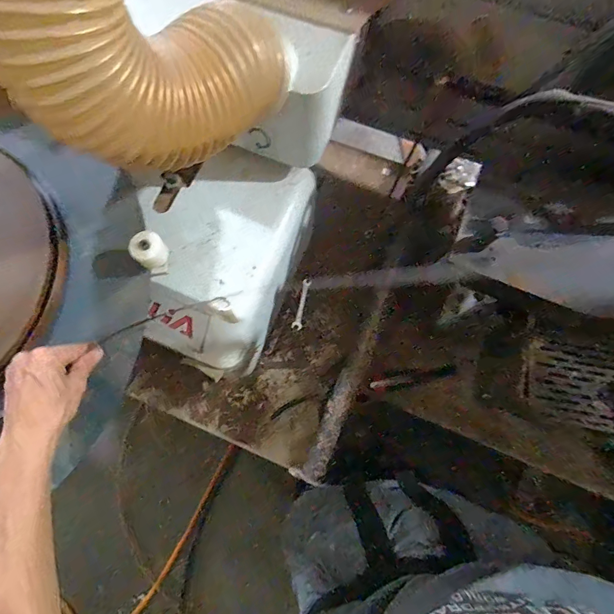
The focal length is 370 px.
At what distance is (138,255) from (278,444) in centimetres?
48.9

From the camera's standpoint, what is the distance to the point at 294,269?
830 mm

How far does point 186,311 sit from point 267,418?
329mm

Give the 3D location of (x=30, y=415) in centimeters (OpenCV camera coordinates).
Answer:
(-27.0, 10.6, 34.4)

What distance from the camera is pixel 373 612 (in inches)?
12.19

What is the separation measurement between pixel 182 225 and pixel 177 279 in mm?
88

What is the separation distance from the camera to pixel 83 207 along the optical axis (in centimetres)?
52.4

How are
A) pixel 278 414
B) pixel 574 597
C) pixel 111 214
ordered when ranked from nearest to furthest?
1. pixel 574 597
2. pixel 111 214
3. pixel 278 414

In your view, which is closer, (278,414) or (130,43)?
(130,43)

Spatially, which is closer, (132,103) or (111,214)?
(132,103)

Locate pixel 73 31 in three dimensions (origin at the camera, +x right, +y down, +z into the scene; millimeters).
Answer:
(-152, -178, 236)

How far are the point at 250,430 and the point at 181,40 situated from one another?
2.155ft

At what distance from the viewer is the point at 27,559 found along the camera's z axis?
28.5 cm

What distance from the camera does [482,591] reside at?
30.1 centimetres

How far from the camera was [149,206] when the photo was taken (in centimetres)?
57.2

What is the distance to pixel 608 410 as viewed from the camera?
1.772ft

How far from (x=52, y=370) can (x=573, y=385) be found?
66.9 centimetres

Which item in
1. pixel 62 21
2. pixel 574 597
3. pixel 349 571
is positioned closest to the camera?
pixel 62 21

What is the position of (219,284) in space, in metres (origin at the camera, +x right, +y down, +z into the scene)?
(-0.132, -0.033, 0.548)

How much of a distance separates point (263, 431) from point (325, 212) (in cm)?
51.2

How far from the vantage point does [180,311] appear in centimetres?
55.7

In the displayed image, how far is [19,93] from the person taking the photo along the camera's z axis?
251mm
